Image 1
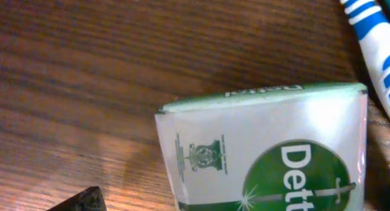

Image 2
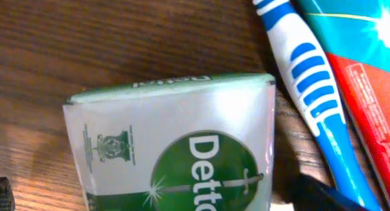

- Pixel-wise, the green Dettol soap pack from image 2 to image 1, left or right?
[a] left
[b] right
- b
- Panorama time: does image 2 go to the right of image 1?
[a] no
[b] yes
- b
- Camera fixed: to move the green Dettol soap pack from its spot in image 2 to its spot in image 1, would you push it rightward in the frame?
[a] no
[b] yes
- b
